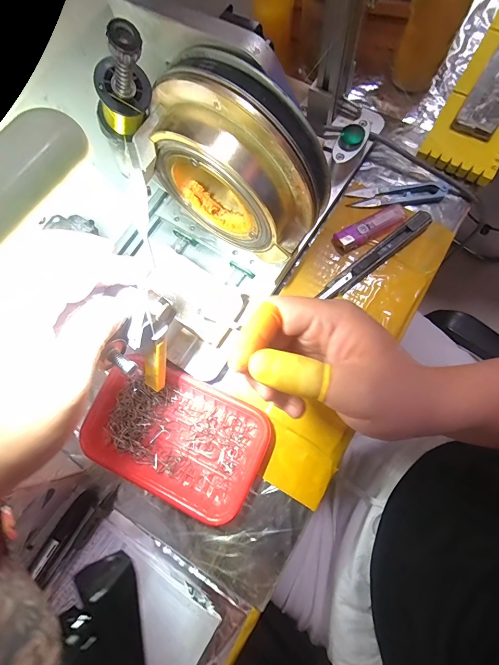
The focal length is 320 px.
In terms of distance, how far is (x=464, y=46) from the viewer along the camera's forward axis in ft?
1.315

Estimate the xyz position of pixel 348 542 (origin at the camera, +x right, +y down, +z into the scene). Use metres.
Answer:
(0.118, 0.249, 0.378)

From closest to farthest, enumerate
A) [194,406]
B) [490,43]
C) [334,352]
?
[334,352], [194,406], [490,43]

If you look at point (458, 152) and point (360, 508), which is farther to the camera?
point (360, 508)

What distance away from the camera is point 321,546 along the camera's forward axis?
0.405 metres

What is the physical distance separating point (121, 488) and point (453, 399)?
28.9 cm

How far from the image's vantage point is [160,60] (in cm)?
18.3

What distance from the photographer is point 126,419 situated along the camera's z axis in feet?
1.034

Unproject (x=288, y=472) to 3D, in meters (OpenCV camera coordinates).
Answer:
(0.036, 0.129, 0.293)

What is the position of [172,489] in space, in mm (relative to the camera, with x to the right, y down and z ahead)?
(-70, 143, 290)

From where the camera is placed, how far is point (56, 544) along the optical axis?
0.938 ft

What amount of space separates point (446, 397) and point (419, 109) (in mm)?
371

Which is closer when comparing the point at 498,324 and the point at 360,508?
the point at 360,508

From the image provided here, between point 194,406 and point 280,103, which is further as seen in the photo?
point 194,406

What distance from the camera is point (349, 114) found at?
35.9 centimetres

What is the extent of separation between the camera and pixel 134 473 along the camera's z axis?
29.4 centimetres

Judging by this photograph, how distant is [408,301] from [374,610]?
1.124ft

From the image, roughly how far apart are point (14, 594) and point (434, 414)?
0.746ft

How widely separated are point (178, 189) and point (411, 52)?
0.346 metres

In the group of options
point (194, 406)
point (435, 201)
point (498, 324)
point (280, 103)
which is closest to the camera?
point (280, 103)

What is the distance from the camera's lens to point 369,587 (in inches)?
14.32

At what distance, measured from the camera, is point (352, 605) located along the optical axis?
14.32 inches

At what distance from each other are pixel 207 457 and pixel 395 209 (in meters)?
0.319
